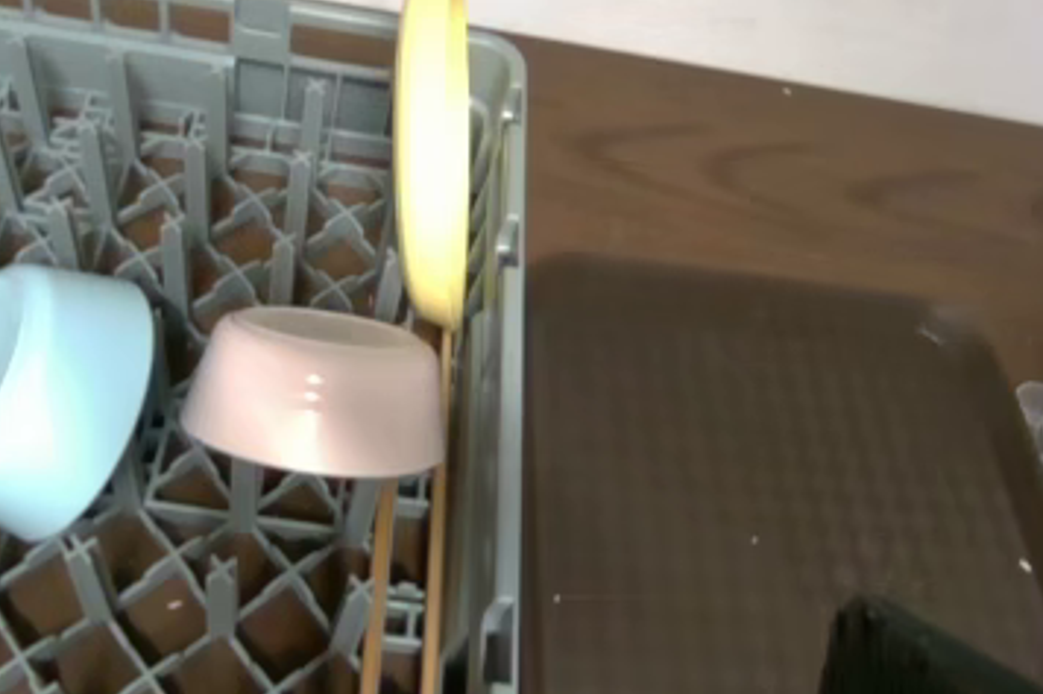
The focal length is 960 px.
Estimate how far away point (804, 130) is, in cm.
67.2
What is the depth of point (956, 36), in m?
0.658
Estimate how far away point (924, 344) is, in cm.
57.4
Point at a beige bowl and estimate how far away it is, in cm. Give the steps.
Pixel: (312, 399)
Opposite edges: (198, 372), (438, 412)
Apparent span = √((438 - 198)² + (412 - 372)²) = 243 px
True span ≈ 10.1 cm
Distance from the camera = focal length · true span / apparent span = 960 · 10.1 / 243 = 39.9 cm
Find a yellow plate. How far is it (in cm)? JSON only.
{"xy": [429, 57], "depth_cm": 39.4}
